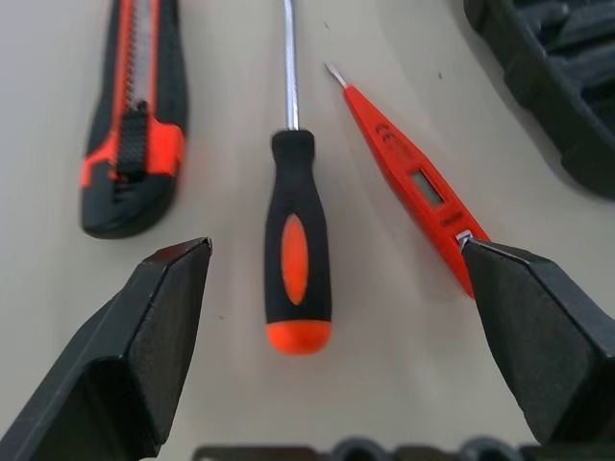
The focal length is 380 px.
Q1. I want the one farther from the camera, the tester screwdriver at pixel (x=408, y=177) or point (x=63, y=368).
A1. the tester screwdriver at pixel (x=408, y=177)

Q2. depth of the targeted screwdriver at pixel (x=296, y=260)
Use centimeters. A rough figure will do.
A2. 13 cm

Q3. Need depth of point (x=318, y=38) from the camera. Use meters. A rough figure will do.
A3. 0.18 m

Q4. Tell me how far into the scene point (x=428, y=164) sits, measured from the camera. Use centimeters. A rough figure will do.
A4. 15 cm

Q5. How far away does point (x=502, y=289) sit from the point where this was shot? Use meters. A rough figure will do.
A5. 0.08 m

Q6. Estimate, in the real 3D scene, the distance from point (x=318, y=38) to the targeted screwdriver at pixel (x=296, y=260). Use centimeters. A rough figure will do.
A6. 12 cm

